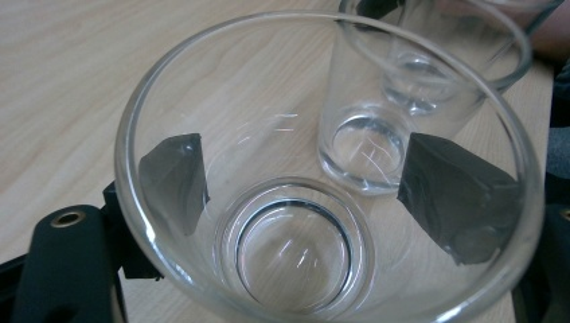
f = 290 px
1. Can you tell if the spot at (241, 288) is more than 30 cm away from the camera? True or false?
false
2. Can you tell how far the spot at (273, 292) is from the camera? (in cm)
12.9 cm
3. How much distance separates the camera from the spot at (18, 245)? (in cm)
13.5 cm
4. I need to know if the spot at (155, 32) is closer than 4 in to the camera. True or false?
false
